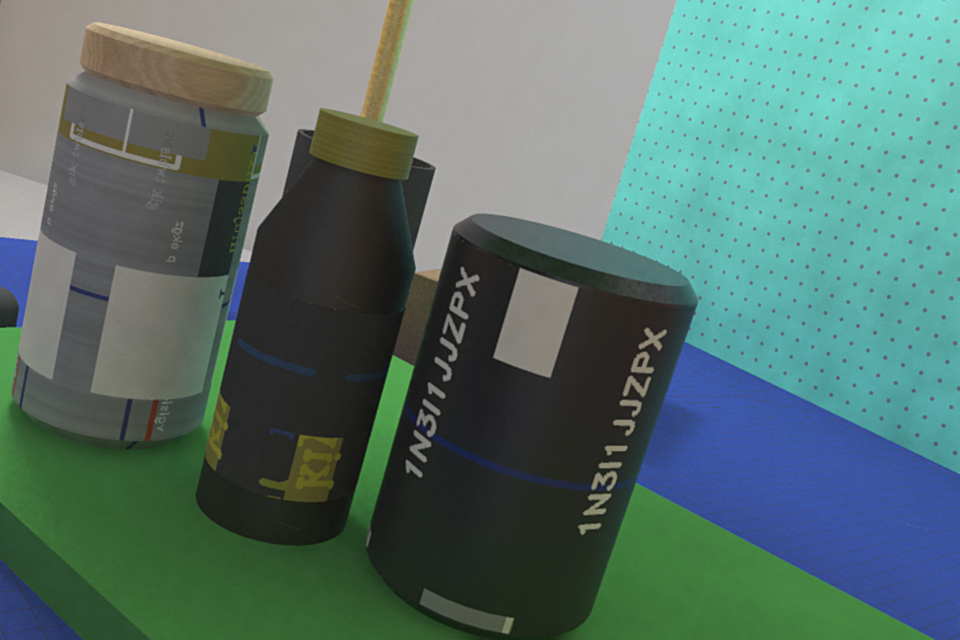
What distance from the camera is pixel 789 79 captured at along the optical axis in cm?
79.1

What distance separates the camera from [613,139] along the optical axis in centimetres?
379.4

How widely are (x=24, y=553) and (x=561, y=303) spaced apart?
6.37 inches

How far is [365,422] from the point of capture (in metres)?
0.302

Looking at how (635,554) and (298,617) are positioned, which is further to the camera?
(635,554)

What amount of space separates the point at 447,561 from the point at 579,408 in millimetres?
57

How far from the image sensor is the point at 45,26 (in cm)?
411.7

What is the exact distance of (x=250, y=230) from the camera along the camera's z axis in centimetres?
412.4

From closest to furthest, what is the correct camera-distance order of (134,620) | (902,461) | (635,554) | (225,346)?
1. (134,620)
2. (635,554)
3. (225,346)
4. (902,461)

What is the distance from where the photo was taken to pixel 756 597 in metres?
0.357

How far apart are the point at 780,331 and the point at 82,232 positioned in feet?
1.981

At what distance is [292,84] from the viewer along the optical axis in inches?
156.57

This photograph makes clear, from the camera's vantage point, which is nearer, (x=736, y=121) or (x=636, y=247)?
(x=736, y=121)

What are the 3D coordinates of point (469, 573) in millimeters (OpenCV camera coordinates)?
(-3, 70, 272)

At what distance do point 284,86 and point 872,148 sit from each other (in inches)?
138.54

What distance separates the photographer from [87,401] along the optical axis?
315 millimetres

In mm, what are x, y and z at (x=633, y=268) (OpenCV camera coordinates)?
(43, -14, 277)
